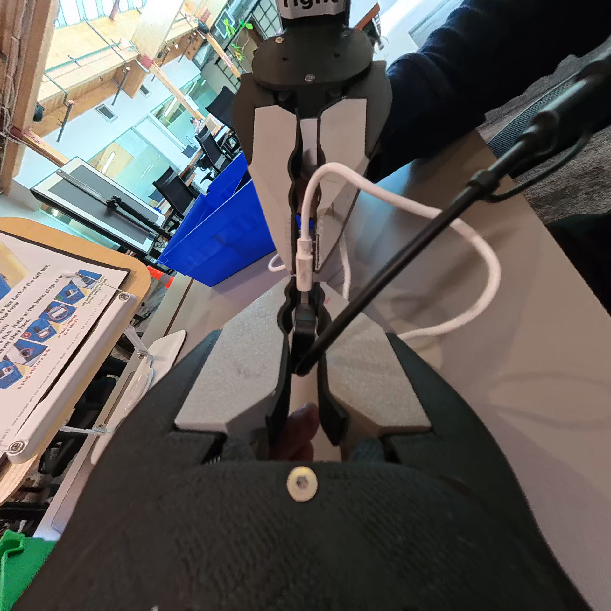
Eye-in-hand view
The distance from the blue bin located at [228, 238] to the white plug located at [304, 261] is 303 millimetres.
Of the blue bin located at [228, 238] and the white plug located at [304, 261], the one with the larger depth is the blue bin.
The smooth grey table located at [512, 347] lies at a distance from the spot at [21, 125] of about 7047 millimetres.
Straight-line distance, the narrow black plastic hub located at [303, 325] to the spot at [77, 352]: 368 millimetres.
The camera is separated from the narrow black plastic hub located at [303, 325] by 109 millimetres.
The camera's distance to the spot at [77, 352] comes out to 328 millimetres.
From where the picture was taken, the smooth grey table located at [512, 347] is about 139 millimetres away.
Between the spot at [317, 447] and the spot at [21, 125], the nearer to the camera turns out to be the spot at [317, 447].
